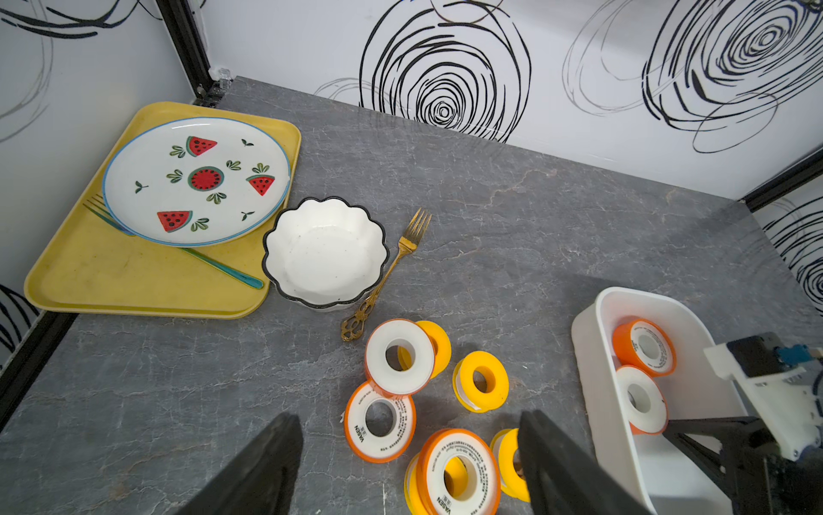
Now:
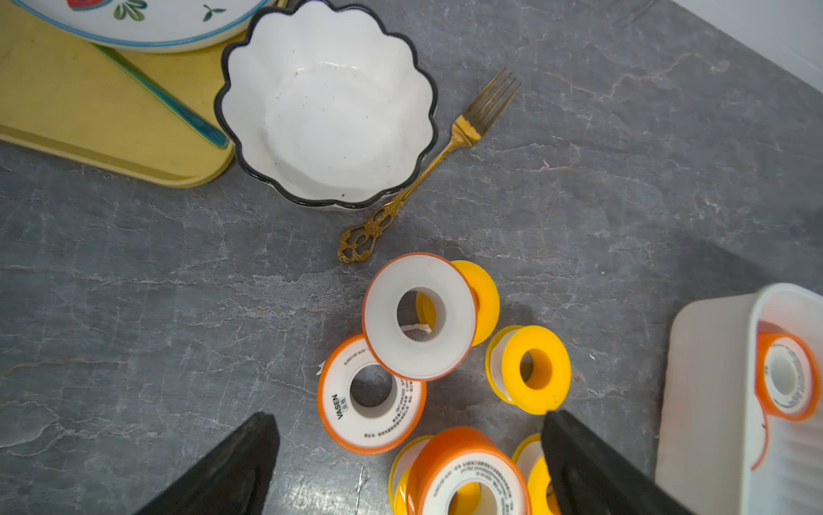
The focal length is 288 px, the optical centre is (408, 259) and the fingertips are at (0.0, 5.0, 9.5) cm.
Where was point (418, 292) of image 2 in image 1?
[397, 346]
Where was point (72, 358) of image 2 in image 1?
[173, 448]
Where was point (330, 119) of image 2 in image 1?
[323, 257]
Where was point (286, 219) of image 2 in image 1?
[304, 323]
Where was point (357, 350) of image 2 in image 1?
[365, 393]
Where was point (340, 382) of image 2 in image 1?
[358, 416]
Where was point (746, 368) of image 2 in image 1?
[603, 344]
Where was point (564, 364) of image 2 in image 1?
[502, 371]
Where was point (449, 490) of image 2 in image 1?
[441, 465]
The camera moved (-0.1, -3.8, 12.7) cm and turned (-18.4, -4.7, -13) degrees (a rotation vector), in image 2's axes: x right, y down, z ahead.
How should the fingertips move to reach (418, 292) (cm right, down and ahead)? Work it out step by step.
Match in image 1: (397, 346)
Lens distortion: small, but non-square pixels can throw off triangulation
Depth ≈ 22.0 cm
Right of the camera ≈ 0.7 cm
Down from the camera ≈ 2.3 cm
From the fingertips = (right, down, depth) - fingertips = (0.7, 2.3, 22.0) - (0.0, 5.0, 9.5) = (0.7, -2.7, 12.5) cm
Between the fingers? no
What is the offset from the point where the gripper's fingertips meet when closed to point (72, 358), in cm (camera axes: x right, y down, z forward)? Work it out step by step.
Match in image 1: (173, 448)
Lens distortion: small
With the camera's turn undone = (173, 448) rotated by (18.4, 4.7, 13) degrees = (212, 286)
Parallax in x = 212 - 72 = 140 px
Pixels from centre = 212 - 408 = -196 px
Depth = (focal length * move right - pixels from centre * move ahead) / parallax = (288 * (-0.1) - (-196) * 12.7) / 140 = (-28.8 - (-2489.2)) / 140 = 2460.4 / 140 = 17.6 cm
Right of the camera ≈ -20.6 cm
Down from the camera ≈ 5.6 cm
From the fingertips = (right, down, depth) - fingertips = (-20.6, 5.6, 17.6) - (0.0, 5.0, 9.5) = (-20.6, 0.6, 8.1) cm
Between the fingers? no
